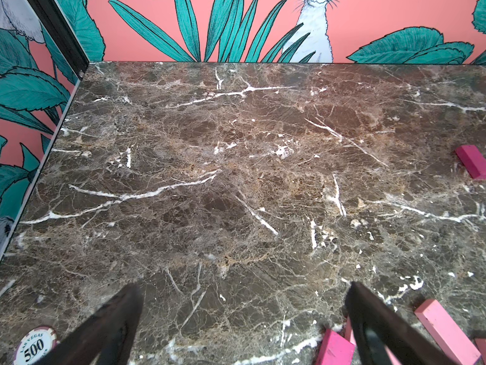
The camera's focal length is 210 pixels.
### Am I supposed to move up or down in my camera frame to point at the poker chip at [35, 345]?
down

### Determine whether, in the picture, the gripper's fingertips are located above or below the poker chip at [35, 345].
above

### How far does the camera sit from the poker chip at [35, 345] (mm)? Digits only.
233

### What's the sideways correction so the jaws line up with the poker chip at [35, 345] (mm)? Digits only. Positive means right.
-228

